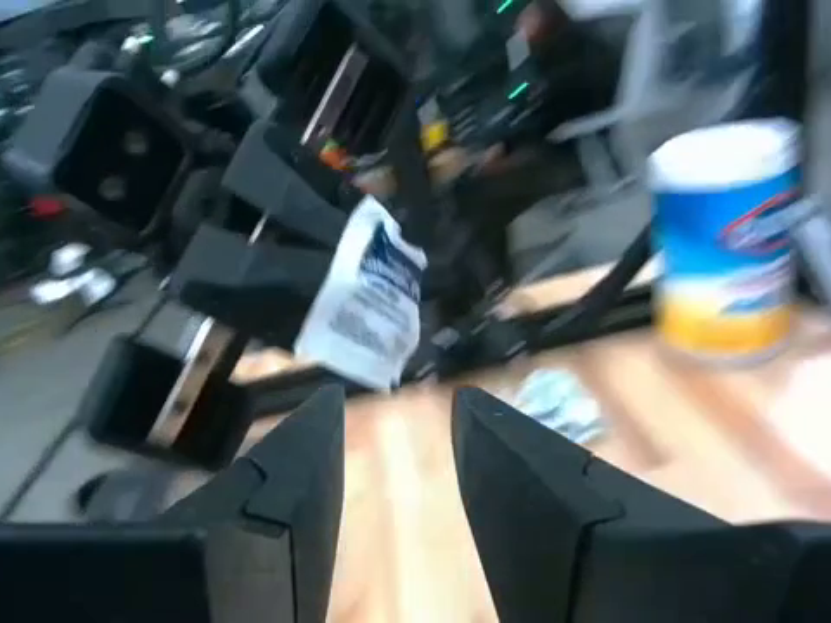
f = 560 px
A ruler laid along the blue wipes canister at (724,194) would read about 23cm.
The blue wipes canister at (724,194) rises 21cm from the work surface.
